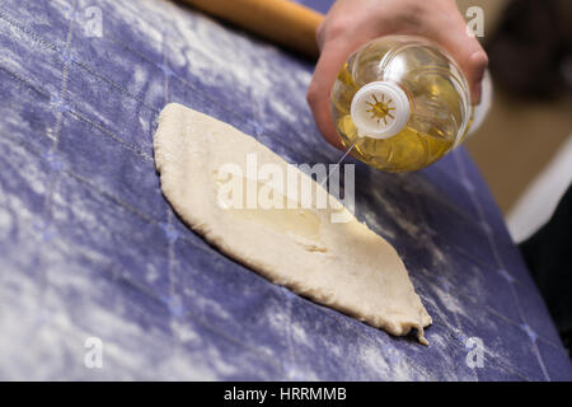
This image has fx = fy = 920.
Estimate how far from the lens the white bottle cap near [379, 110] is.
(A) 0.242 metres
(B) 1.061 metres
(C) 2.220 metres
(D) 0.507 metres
(D) 0.507 metres

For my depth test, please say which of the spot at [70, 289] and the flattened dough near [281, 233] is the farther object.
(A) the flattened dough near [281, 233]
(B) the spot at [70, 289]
(A) the flattened dough near [281, 233]

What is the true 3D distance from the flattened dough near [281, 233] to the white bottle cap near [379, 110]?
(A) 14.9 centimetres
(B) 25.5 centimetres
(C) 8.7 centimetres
(C) 8.7 centimetres

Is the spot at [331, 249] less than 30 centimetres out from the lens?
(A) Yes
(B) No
(B) No

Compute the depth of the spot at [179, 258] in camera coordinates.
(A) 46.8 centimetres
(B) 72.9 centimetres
(A) 46.8 centimetres

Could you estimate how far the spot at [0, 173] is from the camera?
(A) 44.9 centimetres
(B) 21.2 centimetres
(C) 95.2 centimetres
(A) 44.9 centimetres

